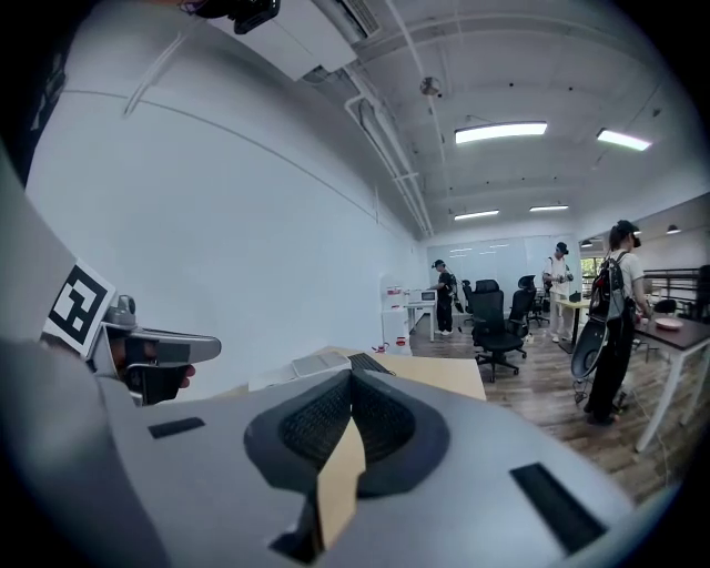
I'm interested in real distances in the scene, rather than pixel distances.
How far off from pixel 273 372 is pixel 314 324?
461 mm

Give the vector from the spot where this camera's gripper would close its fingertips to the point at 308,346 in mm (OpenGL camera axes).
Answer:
(-303, -341, -972)

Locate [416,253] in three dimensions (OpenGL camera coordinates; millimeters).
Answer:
(1806, 1020, -4714)

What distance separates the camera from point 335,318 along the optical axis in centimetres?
135.0

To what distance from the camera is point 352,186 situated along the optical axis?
68.67 inches

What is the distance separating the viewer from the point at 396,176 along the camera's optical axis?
2.076 metres

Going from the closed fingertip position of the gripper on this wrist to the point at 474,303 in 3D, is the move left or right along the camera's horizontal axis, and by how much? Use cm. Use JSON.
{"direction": "right", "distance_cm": 152.0}

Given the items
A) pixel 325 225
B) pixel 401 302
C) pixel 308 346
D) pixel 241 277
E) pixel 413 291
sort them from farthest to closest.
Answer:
pixel 413 291
pixel 401 302
pixel 325 225
pixel 308 346
pixel 241 277

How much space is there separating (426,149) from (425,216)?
1.454 m

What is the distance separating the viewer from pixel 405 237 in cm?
368.9

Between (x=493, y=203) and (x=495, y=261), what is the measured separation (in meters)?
1.662

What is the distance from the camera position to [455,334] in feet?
10.257

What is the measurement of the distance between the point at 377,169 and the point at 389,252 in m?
1.515

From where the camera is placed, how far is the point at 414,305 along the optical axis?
117.88 inches

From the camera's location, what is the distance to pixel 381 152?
1.611 meters

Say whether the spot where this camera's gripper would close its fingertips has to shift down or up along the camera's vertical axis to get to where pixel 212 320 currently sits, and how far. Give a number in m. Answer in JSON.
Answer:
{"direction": "down", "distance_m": 0.085}

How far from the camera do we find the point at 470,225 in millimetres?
4286

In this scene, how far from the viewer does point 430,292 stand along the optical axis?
3.092 m

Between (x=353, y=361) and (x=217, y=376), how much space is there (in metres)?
0.686

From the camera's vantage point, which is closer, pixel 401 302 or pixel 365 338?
pixel 365 338

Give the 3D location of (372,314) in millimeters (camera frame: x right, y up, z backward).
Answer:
(201, -309, -1944)

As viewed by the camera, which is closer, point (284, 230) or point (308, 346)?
point (284, 230)

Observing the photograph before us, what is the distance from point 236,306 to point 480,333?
7.693ft

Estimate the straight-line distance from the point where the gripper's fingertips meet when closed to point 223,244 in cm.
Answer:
85.6

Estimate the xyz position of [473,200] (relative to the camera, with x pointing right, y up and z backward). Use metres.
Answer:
(3.412, 2.546, -3.944)

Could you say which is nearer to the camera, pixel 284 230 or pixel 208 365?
pixel 208 365

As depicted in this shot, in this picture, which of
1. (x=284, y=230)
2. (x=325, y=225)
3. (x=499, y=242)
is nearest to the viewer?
(x=284, y=230)
